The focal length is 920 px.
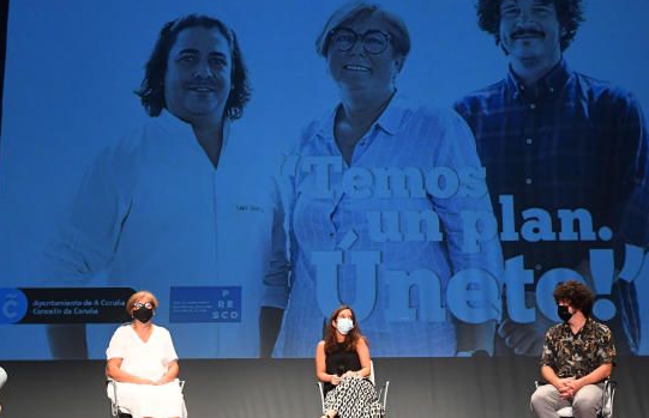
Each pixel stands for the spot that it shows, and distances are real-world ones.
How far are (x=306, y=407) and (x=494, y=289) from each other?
1.56m

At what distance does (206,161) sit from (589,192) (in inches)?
108

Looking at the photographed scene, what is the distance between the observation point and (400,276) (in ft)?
21.1

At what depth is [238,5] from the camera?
6.89 m

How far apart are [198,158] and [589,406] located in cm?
329

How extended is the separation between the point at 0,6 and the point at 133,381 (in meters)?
3.38

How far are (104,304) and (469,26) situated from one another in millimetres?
3307

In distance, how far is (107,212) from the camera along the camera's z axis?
21.9 ft

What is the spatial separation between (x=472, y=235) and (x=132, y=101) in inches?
104

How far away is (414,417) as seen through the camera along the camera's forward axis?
6.39 metres

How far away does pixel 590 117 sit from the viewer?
660 centimetres

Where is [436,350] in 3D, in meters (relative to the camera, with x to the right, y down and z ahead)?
(0.78, 0.99, 6.41)

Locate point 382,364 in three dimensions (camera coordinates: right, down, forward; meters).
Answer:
(0.40, 1.09, 6.42)

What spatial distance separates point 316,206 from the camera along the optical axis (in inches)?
258

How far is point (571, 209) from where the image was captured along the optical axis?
6.47 m

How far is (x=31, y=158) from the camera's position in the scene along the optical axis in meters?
6.80

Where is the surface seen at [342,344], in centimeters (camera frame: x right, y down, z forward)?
(11, 82, 556)

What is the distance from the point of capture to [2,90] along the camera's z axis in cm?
692
